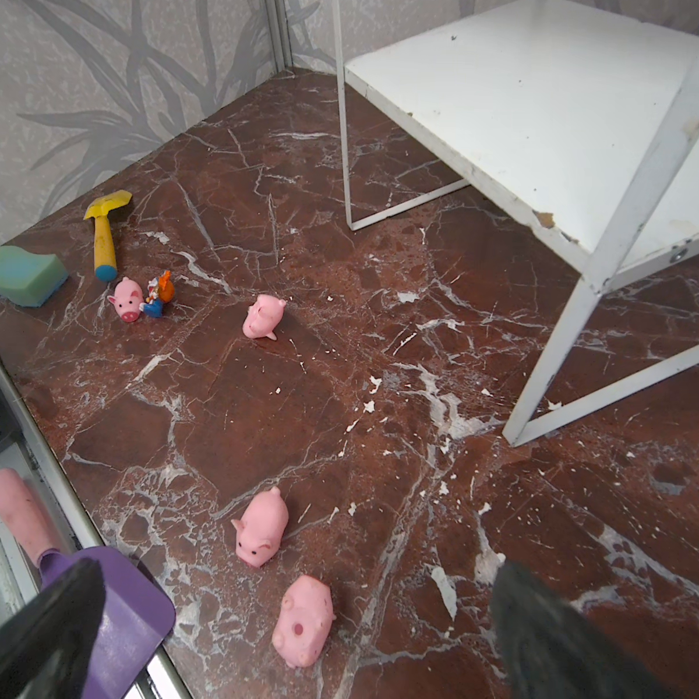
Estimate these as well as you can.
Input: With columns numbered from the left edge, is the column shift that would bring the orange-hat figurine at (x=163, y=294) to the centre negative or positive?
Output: positive
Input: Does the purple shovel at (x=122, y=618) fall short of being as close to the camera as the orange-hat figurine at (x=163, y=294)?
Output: no
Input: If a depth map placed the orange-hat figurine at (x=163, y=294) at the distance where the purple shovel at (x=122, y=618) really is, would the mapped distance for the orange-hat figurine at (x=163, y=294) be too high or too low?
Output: too low
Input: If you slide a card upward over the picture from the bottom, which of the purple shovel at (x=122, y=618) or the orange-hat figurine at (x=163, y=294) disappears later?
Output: the orange-hat figurine
